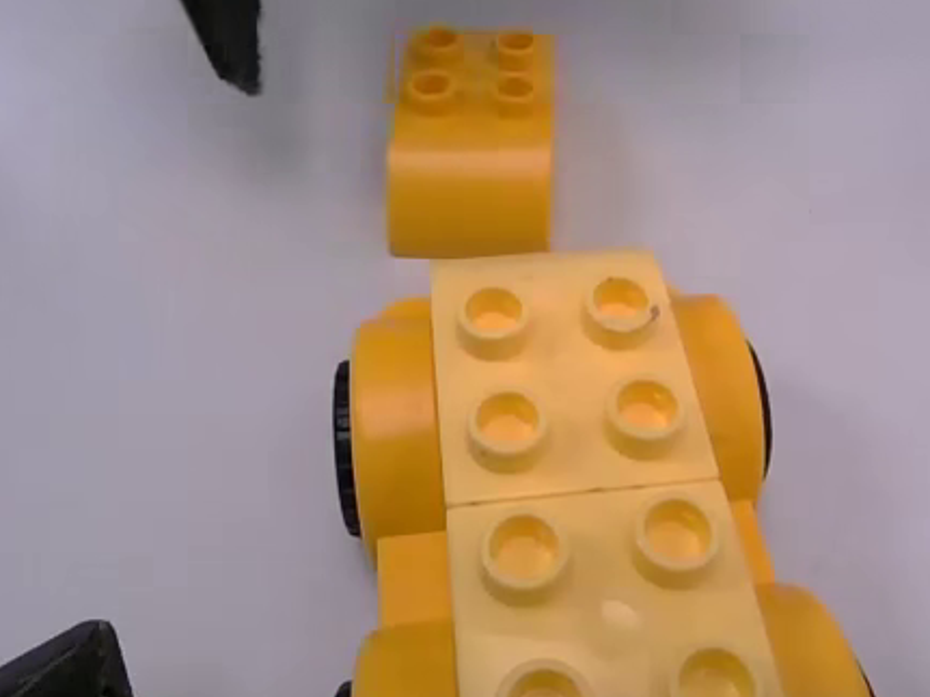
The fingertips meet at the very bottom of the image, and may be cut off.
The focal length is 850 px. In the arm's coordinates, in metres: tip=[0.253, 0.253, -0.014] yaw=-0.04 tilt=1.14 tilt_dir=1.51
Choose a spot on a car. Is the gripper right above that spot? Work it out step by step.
Car: at (587, 564)
Spot straight below the gripper: (541, 665)
Offset right in the picture ≈ 0.005 m
Offset up in the picture ≈ 0.007 m
Picture right, in the arm's axes = (cos(yaw), sin(yaw)) = (cos(-0.04), sin(-0.04)) = (0.999, -0.040)
Picture up, in the arm's axes = (-sin(yaw), cos(yaw)) = (0.040, 0.999)
Move = offset right × picture right + offset up × picture up = 0.005 × (0.999, -0.040) + 0.007 × (0.040, 0.999) = (0.005, 0.007) m
New position = tip + move = (0.253, 0.253) + (0.005, 0.007) = (0.258, 0.260) m
Distance to move = √(0.005² + 0.007²) = 0.009 m
Lined up (within 0.02 m)? 0.009 < 0.02, so yes
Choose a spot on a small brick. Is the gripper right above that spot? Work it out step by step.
Small brick: at (471, 152)
Spot straight below the gripper: (541, 665)
Offset right in the picture ≈ -0.012 m
Offset up in the picture ≈ 0.098 m
Picture right, in the arm's axes = (cos(yaw), sin(yaw)) = (cos(-0.04), sin(-0.04)) = (0.999, -0.040)
Picture up, in the arm's axes = (-sin(yaw), cos(yaw)) = (0.040, 0.999)
Move = offset right × picture right + offset up × picture up = -0.012 × (0.999, -0.040) + 0.098 × (0.040, 0.999) = (-0.008, 0.098) m
New position = tip + move = (0.253, 0.253) + (-0.008, 0.098) = (0.245, 0.351) m
Distance to move = √((-0.008)² + 0.098²) = 0.098 m
Lined up (within 0.02 m)? 0.098 ≥ 0.02, so no
